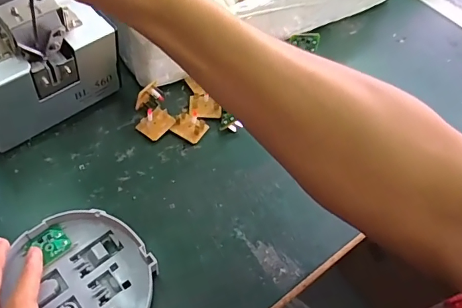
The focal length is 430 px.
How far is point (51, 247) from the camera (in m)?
0.311
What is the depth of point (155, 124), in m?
0.388
